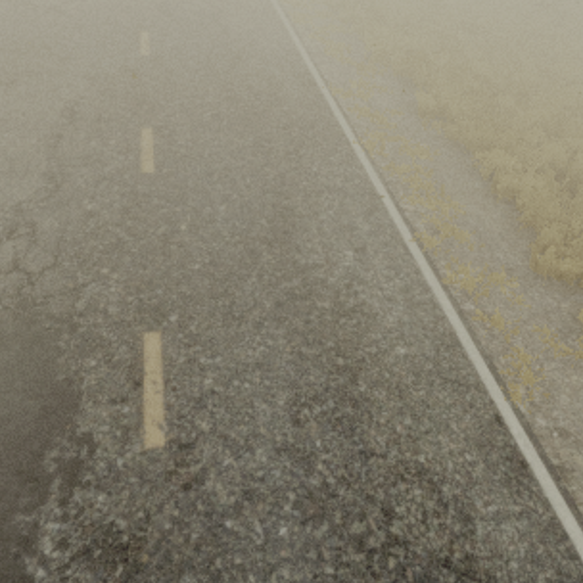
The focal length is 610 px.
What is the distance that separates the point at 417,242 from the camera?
359 inches

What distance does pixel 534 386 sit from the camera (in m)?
7.19

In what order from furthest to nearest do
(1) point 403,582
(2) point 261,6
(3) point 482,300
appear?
(2) point 261,6
(3) point 482,300
(1) point 403,582

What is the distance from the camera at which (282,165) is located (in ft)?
34.1

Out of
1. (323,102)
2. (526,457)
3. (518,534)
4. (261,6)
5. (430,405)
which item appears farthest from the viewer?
(261,6)

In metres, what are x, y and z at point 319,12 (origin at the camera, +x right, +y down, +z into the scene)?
(0.91, -8.58, 18.26)

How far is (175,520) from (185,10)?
14.2 meters

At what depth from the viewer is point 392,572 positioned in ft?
17.3

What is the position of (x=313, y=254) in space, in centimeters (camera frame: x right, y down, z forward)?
(36, -55, 856)

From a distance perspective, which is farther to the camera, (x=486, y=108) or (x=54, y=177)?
(x=486, y=108)

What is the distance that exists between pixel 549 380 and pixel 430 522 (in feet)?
8.89

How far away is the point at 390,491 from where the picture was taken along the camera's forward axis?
5834 mm

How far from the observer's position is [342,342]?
287 inches

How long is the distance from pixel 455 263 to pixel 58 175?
19.5 feet

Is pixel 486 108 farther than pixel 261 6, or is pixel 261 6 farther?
pixel 261 6

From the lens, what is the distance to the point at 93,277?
7896 millimetres

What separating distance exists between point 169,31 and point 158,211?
7717 mm

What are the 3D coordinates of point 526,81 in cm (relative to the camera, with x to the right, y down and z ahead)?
(619, -555, 1489)

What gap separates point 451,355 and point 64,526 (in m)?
4.21

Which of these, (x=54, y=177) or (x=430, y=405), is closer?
(x=430, y=405)

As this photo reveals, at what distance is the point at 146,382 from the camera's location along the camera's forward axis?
6683 mm

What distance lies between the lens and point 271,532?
551cm

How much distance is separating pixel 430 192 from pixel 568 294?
2969 mm
